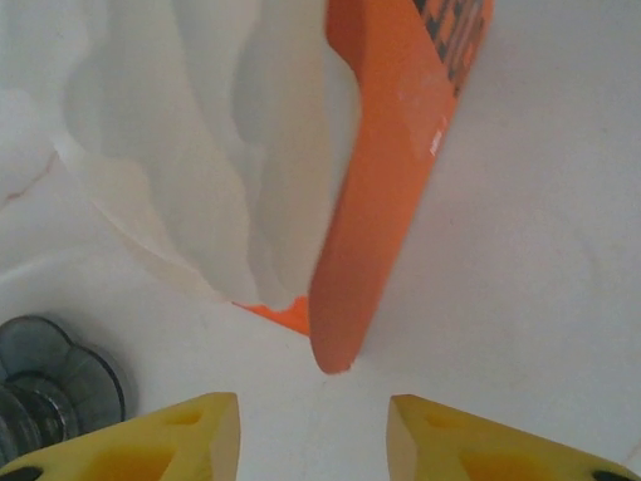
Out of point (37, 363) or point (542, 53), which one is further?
point (37, 363)

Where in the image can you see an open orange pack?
(391, 128)

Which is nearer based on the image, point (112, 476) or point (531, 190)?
point (112, 476)

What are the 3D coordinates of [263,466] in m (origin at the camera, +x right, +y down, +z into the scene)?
(-0.023, 0.091, 0.196)

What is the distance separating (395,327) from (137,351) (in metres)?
0.11

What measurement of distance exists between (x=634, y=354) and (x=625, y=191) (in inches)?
2.13

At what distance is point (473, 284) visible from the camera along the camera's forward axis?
17.6 cm

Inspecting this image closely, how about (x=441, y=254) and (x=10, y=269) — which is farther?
(x=10, y=269)

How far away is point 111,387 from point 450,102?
0.17 m

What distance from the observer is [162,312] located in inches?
8.08

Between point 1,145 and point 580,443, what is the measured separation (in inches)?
10.55

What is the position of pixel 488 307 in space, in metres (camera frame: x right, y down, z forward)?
(0.059, 0.023, 0.175)

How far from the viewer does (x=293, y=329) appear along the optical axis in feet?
0.63

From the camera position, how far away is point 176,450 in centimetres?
6.8

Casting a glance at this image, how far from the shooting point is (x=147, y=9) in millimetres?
70

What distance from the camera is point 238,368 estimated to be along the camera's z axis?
0.650ft

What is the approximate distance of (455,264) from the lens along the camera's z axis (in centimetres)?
17.8

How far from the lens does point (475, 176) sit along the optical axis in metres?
0.17
